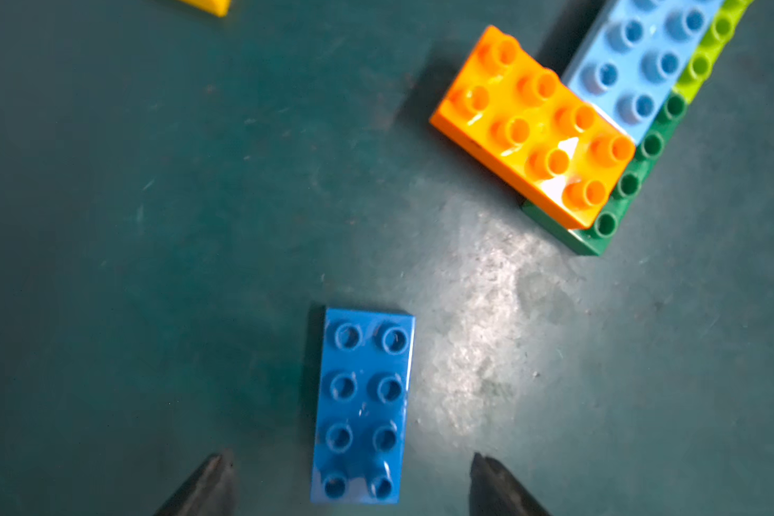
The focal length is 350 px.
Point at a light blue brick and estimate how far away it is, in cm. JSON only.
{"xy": [652, 22], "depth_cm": 12.0}
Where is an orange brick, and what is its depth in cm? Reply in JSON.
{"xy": [508, 112], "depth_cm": 11.6}
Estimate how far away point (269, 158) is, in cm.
12.5
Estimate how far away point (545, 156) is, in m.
0.114
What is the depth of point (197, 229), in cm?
12.3
